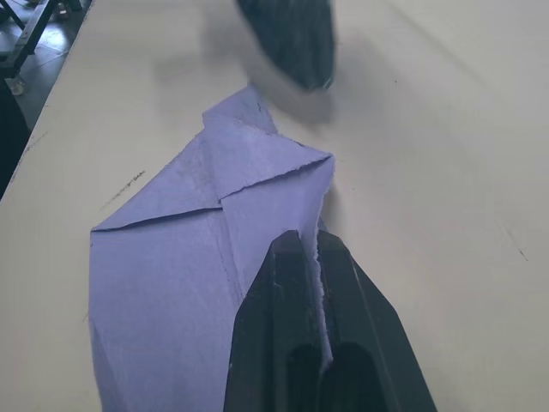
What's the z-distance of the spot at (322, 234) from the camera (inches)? 3.9 inches.
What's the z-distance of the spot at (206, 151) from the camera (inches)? 4.9 inches.
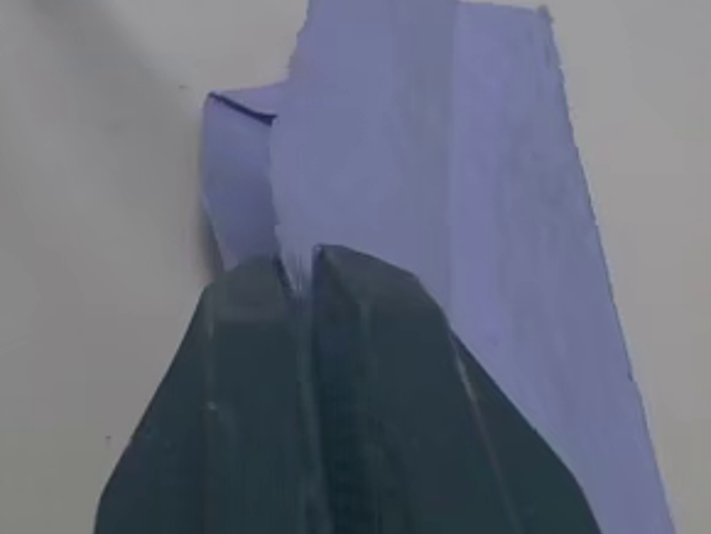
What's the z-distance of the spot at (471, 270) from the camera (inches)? 5.5 inches.
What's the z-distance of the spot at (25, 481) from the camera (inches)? 3.9 inches.
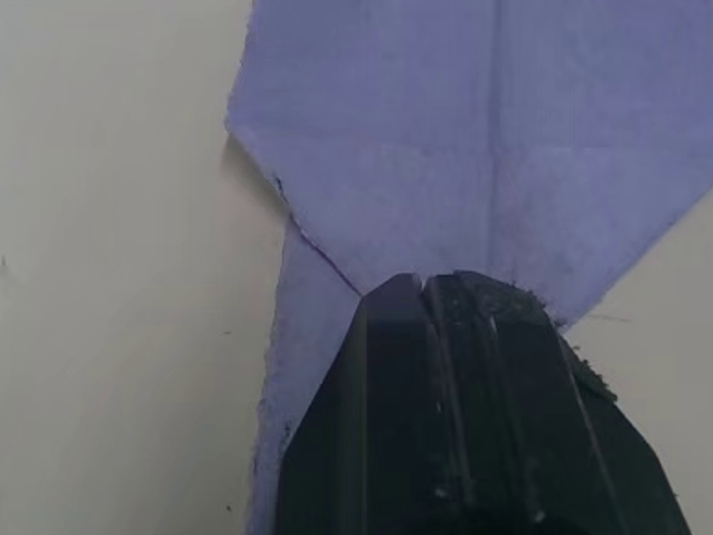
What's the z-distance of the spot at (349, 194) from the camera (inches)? 4.2 inches.
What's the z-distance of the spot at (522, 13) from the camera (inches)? 4.8 inches.
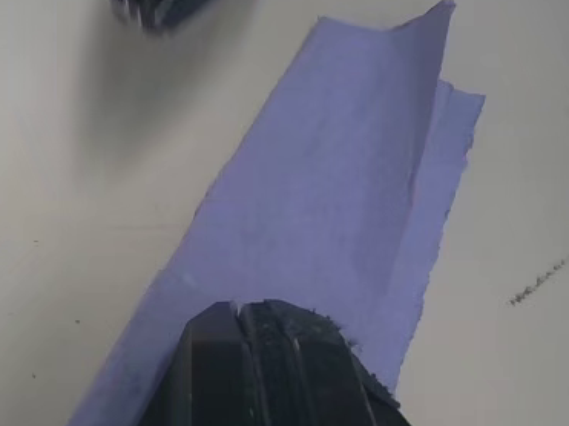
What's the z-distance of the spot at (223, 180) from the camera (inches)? 4.6 inches.
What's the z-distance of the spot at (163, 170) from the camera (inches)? 4.6 inches.
